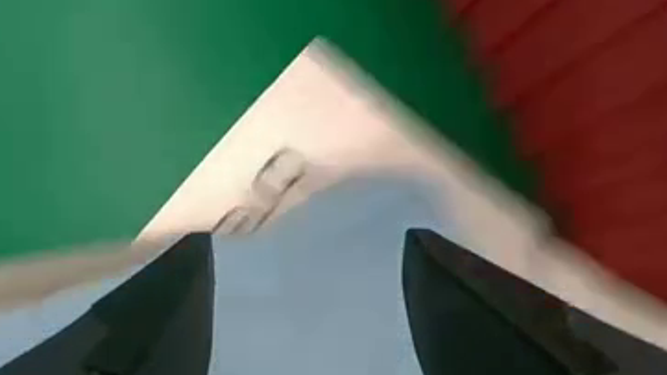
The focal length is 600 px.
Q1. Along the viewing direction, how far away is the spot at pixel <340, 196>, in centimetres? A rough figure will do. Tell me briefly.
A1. The distance from the camera to the spot at pixel <340, 196> is 28cm.

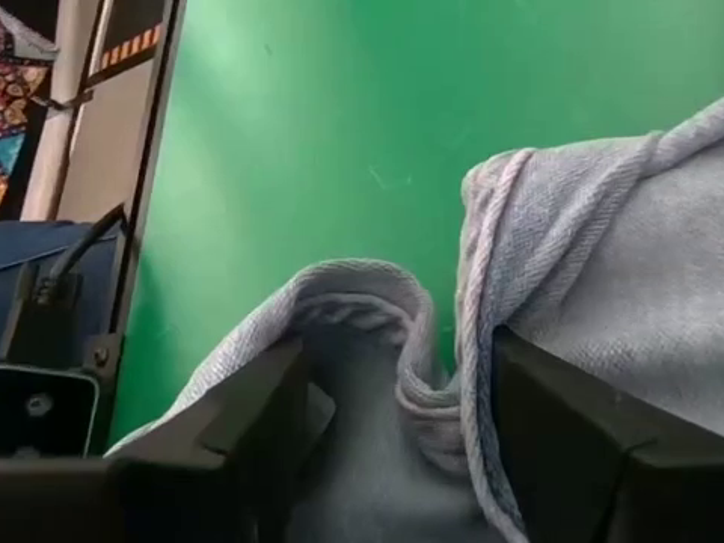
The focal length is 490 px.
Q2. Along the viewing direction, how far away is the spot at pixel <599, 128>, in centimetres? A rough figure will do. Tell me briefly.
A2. The distance from the camera to the spot at pixel <599, 128> is 13cm.

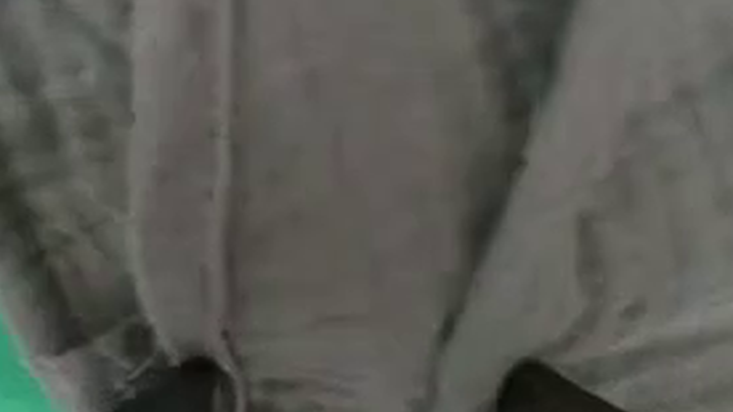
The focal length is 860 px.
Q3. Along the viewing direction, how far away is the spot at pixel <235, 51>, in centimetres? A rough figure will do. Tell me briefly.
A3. The distance from the camera to the spot at pixel <235, 51> is 9cm.

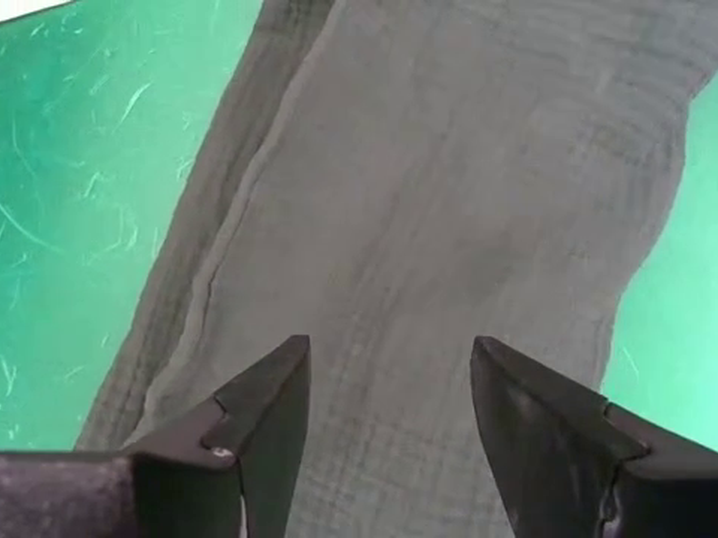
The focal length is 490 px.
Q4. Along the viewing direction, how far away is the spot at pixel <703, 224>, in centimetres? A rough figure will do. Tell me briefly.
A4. The distance from the camera to the spot at pixel <703, 224> is 21cm.

